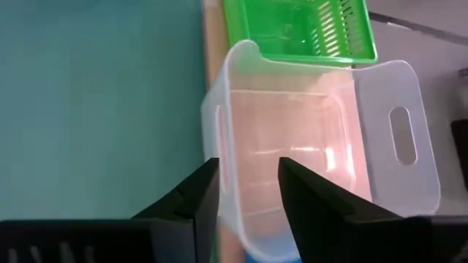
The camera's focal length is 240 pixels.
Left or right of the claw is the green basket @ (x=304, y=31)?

right

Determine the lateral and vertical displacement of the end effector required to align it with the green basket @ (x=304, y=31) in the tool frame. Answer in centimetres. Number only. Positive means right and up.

7.7, 6.7

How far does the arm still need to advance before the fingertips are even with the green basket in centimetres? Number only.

22.0

